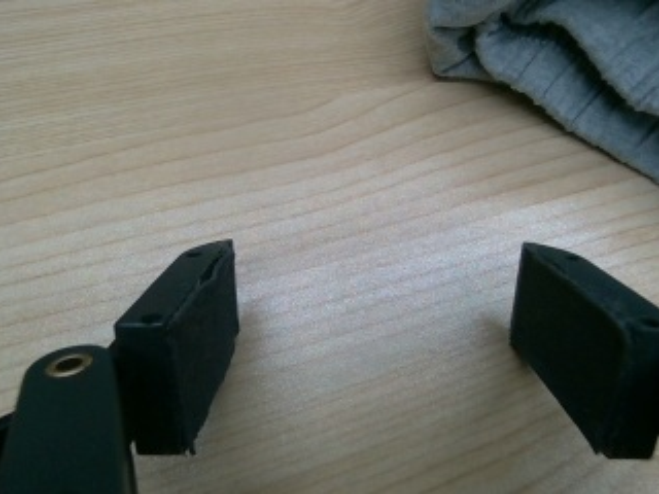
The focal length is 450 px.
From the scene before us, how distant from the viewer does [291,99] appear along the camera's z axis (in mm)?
145

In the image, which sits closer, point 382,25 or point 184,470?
point 184,470

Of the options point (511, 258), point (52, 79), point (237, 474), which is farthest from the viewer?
point (52, 79)

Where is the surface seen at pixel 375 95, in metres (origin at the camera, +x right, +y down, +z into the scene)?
(0.015, -0.049, 0.146)

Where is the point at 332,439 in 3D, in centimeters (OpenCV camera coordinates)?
(0.1, 4.1, 9.5)

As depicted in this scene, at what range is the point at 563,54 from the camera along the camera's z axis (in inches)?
5.31

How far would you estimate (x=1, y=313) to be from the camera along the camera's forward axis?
109mm

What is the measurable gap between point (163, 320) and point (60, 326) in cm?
5.9

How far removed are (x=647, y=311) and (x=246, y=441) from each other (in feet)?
0.256

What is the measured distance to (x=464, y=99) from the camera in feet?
0.475

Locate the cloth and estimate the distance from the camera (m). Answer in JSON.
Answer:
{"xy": [616, 83], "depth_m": 0.124}

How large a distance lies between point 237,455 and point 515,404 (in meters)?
0.061

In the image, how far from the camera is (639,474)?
0.090 metres

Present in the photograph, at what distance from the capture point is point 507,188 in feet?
0.417

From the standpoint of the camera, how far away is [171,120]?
14.1 centimetres

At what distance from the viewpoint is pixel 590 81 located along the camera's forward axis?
0.134m

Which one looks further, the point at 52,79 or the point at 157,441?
the point at 52,79

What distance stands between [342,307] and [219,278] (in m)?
0.037
